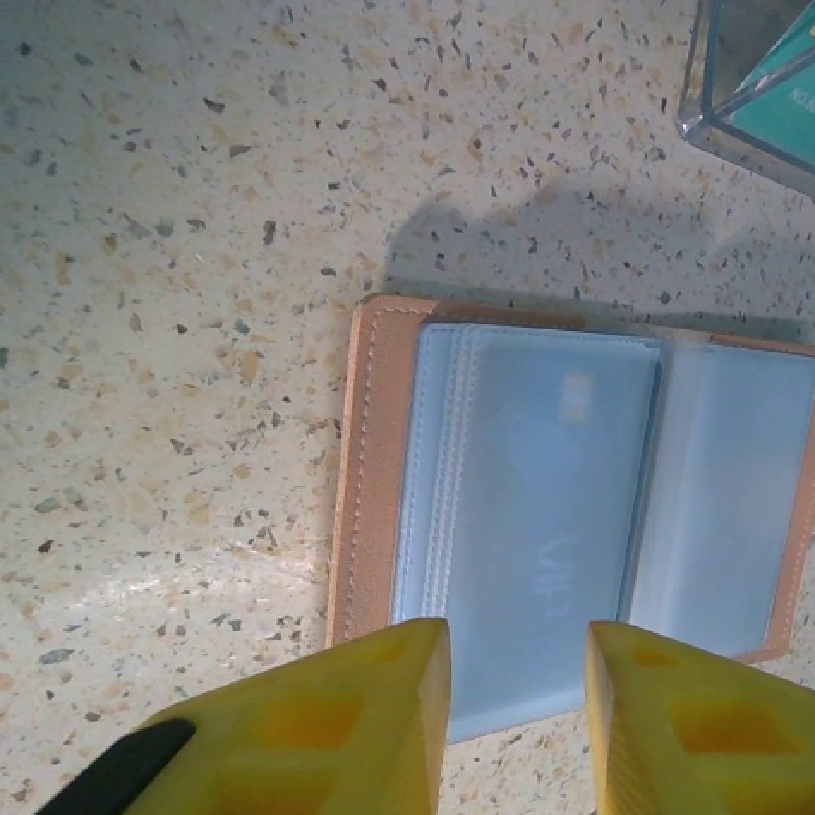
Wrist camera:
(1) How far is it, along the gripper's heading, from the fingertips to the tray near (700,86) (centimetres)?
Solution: 11.9 centimetres
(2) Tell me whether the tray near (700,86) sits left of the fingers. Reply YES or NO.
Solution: NO
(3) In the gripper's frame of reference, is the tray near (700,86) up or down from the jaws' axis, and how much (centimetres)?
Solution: up 7.0 centimetres
